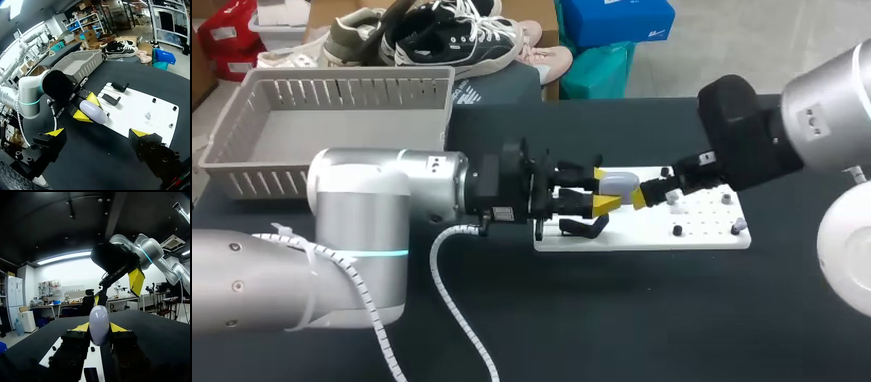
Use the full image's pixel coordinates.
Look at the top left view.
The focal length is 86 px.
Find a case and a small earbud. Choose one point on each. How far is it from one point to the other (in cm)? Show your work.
Case: pixel (92, 111), depth: about 13.5 cm
Small earbud: pixel (148, 116), depth: about 18.9 cm
Gap in the image plane: about 14.1 cm
Depth gap = 18.9 - 13.5 = 5.4 cm
Straight-line distance = sqrt(gap in the image plane^2 + depth gap^2) = sqrt(14.1^2 + 5.4^2) = 15.1 cm
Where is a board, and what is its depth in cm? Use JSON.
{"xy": [141, 106], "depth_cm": 24.4}
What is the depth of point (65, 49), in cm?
123.7
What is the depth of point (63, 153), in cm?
24.0
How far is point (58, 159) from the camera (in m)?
0.229
